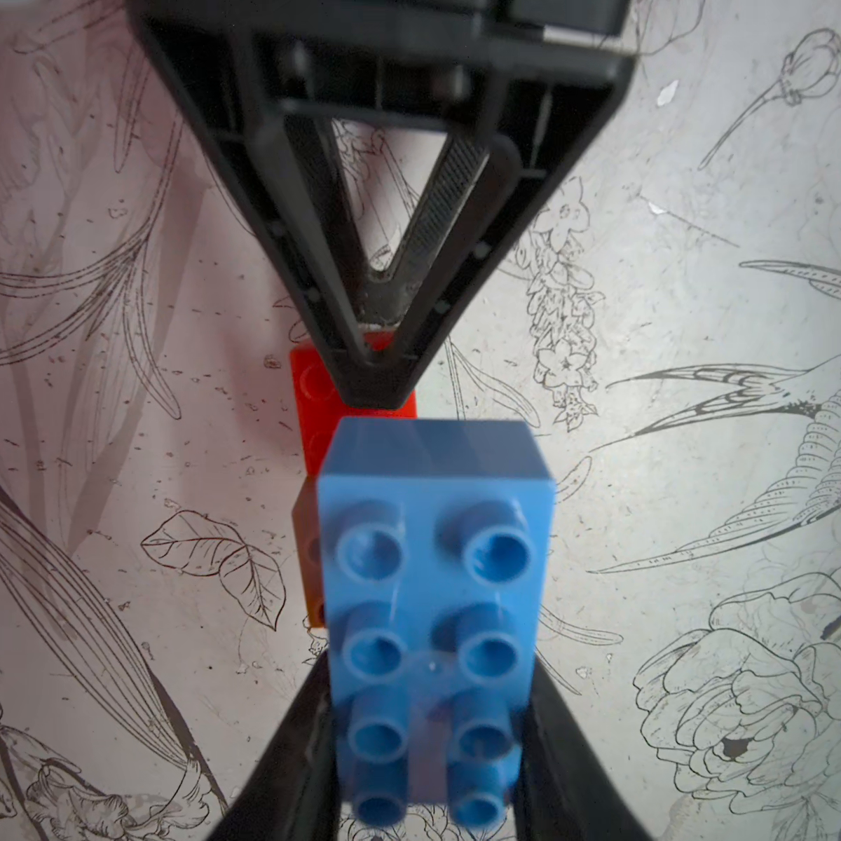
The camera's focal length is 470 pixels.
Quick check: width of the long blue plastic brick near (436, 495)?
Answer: Around 1.2 inches
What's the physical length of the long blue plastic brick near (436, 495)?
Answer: Around 2.4 inches
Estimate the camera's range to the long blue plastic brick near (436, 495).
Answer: Around 2.4 inches
